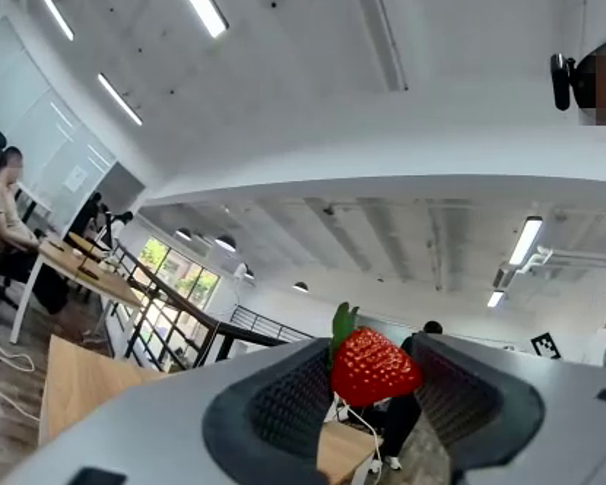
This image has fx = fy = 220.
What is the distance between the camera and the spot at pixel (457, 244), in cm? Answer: 351.0 cm.
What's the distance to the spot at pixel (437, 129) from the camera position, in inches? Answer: 48.0 in.
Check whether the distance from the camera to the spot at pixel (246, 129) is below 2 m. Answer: No.
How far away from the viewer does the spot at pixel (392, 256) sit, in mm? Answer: 5246 mm.
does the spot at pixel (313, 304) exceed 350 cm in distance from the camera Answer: Yes.
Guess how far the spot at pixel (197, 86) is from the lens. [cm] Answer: 325.9 cm.
